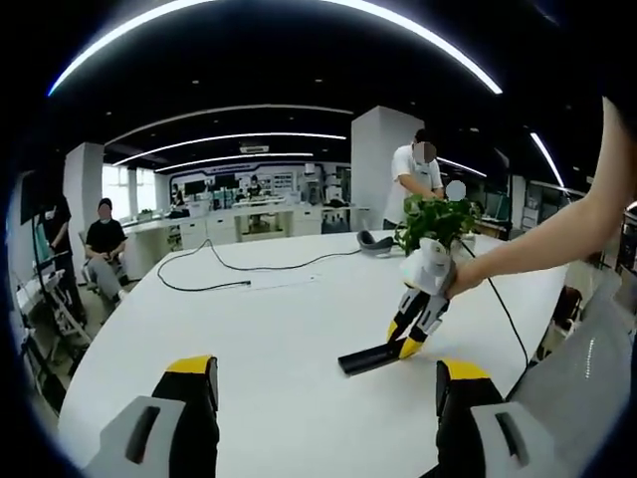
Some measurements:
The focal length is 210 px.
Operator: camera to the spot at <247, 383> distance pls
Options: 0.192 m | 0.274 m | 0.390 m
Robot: 0.274 m
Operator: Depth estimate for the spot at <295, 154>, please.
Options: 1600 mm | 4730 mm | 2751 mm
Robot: 4730 mm
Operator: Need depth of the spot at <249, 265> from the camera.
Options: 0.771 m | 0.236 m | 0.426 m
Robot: 0.771 m
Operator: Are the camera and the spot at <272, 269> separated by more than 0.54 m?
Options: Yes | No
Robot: Yes
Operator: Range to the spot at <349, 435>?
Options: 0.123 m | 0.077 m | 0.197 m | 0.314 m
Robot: 0.197 m
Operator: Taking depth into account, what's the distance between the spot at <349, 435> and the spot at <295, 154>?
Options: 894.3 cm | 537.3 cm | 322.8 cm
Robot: 537.3 cm
